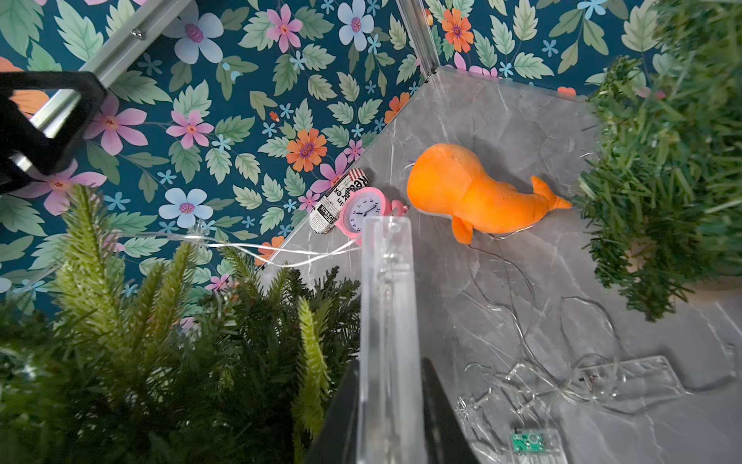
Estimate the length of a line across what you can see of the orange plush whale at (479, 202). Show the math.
Real size ≈ 18.7 cm
Edges: (410, 174), (532, 224)
Apparent size = √((532 - 410)² + (224 - 174)²) = 132 px
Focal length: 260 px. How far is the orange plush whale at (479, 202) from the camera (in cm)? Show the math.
Distance = focal length × real size / apparent size = 260 × 18.7 / 132 = 36.8 cm
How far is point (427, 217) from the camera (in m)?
0.472
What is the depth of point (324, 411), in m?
0.073
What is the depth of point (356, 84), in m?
0.611
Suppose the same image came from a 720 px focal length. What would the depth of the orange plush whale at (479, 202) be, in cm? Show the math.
Distance = focal length × real size / apparent size = 720 × 18.7 / 132 = 102.0 cm
